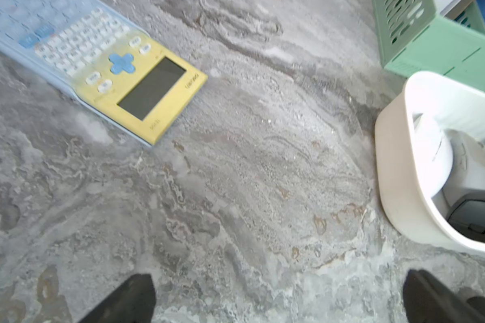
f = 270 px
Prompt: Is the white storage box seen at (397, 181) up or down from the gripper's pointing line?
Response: down

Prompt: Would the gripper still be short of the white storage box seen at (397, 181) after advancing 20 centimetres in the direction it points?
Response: no

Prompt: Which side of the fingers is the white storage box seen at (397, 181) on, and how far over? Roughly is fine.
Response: right: 4 inches

